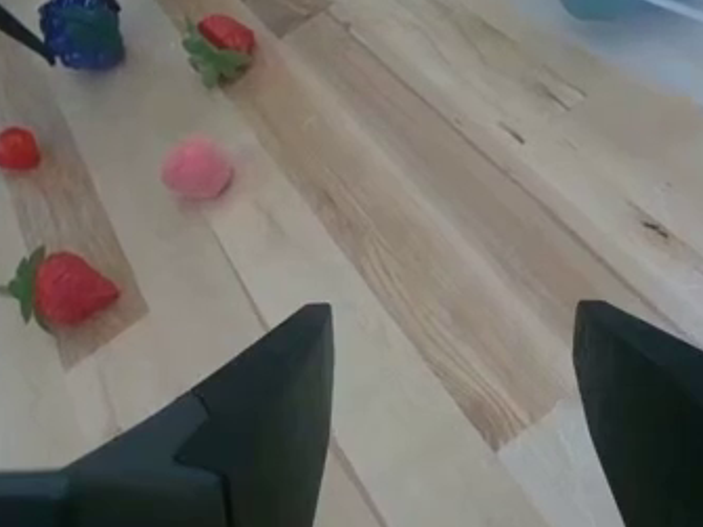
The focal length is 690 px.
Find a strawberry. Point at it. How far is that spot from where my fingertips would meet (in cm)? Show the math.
Where the fingertips would meet: pixel (457, 326), depth ~ 10.9 cm
Strawberry: pixel (59, 288), depth ~ 30.6 cm
Forward = object depth - fingertip depth = 30.6 - 10.9 = 19.7 cm
Right of the fingertips ~ -16.0 cm
Down from the fingertips ~ 1.7 cm
Total distance = sqrt(forward**2 + right**2 + down**2) = sqrt(19.7**2 + (-16.0)**2 + 1.7**2) = 25.4 cm
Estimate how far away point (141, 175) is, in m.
0.369
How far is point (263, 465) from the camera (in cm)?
6.8
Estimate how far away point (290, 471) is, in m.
0.077
